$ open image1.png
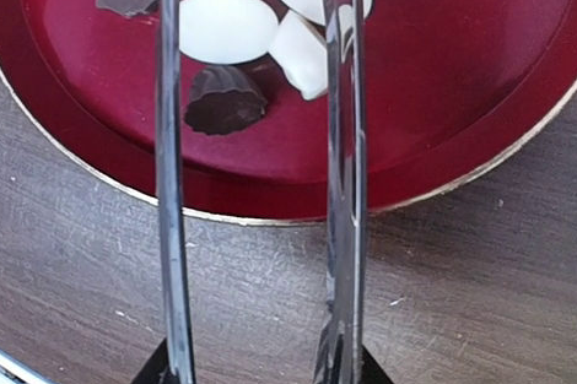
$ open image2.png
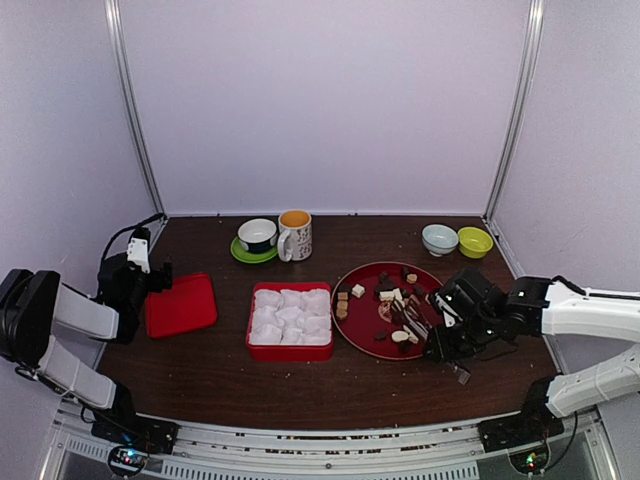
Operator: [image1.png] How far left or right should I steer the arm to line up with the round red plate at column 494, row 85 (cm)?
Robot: right 8.8 cm
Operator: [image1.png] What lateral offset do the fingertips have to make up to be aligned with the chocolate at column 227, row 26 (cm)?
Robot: left 1.1 cm
